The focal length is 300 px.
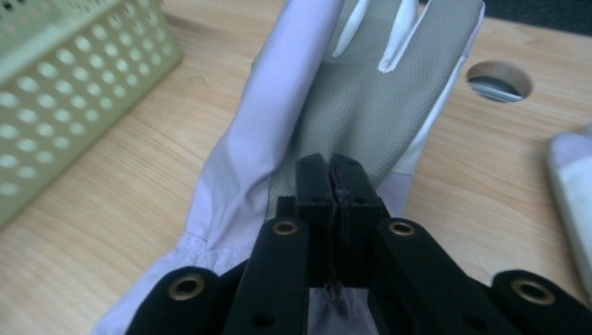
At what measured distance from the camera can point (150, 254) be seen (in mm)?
201

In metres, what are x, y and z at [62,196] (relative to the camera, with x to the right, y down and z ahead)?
(-0.179, 0.022, 0.230)

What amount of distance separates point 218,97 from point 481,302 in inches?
10.20

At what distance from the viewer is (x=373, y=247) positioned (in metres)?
0.075

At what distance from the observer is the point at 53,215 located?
222 millimetres

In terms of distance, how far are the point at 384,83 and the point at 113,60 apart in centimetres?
21.2

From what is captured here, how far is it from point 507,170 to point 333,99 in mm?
144

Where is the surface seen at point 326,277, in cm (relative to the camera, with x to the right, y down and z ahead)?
(0.9, 3.1, 8.5)

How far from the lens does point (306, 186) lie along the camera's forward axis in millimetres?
89

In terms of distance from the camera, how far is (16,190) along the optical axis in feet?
0.708

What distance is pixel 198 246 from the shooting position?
0.185 metres

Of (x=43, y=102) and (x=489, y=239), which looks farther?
(x=43, y=102)

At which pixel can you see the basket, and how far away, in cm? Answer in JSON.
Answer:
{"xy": [63, 77], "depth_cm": 21.1}

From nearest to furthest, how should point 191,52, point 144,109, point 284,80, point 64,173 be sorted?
point 284,80, point 64,173, point 144,109, point 191,52

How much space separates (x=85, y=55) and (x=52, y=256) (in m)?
0.143

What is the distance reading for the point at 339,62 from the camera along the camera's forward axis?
0.162 metres

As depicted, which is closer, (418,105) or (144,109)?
(418,105)

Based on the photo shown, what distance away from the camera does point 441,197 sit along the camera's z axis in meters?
0.203
